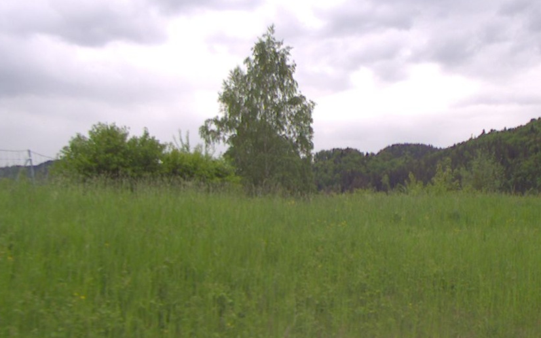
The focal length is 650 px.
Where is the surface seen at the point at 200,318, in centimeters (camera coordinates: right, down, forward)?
(-64, 132, 594)

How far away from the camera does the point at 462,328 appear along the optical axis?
7185mm

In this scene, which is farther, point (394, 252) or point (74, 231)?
point (394, 252)

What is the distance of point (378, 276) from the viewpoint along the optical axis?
8.40 metres

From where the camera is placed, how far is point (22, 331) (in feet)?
18.4

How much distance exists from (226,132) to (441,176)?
44.1 feet

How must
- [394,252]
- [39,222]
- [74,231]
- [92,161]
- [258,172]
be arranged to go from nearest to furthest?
[74,231], [39,222], [394,252], [92,161], [258,172]

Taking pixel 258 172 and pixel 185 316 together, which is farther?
pixel 258 172

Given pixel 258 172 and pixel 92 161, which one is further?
pixel 258 172

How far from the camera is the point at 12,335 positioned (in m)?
5.23

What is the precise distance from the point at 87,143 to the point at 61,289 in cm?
1272

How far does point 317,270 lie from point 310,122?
31.1 meters

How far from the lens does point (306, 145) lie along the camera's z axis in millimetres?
39748

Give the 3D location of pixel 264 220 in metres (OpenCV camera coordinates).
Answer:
(-0.08, 0.77, 9.99)

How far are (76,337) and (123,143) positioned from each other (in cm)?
1294

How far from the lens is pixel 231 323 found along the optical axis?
621 cm

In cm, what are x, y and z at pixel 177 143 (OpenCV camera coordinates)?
(-306, -77, 2206)

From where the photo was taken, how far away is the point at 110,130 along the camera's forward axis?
1844 cm

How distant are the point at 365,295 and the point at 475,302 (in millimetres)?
1479

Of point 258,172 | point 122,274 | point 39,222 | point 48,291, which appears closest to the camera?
point 48,291

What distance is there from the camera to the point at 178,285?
6.59 meters

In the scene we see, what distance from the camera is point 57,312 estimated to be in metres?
5.86

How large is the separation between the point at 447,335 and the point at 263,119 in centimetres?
3200
